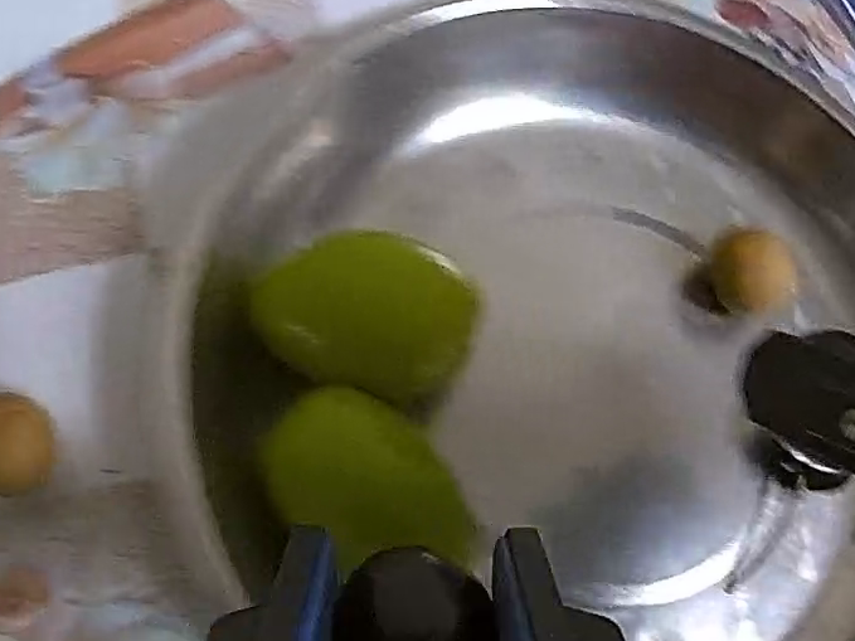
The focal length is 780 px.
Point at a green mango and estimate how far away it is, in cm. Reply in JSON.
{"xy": [374, 312], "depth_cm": 17.0}
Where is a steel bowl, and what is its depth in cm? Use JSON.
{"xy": [569, 147], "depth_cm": 22.8}
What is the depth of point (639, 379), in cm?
20.5
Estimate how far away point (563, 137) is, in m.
0.23
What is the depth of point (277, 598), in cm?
9.9
